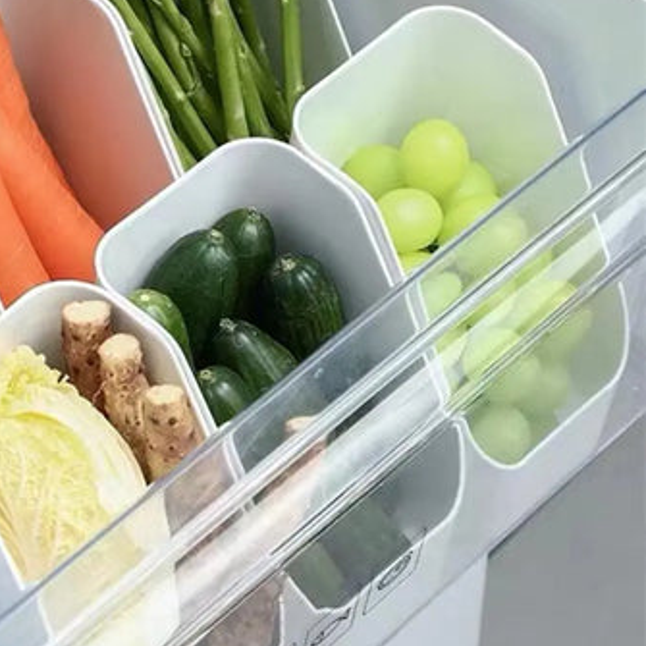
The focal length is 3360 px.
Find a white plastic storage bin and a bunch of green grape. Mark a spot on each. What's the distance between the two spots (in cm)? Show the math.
White plastic storage bin: pixel (359, 290), depth ~ 161.6 cm
Bunch of green grape: pixel (502, 319), depth ~ 152.7 cm
Difference in the image plane ~ 6.2 cm
Depth difference = 161.6 - 152.7 = 8.9 cm
Straight-line distance = sqrt(difference in the image plane**2 + depth difference**2) = sqrt(6.2**2 + 8.9**2) = 10.8 cm
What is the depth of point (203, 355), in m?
1.619
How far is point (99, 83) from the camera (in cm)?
165.9
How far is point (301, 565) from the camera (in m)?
1.499
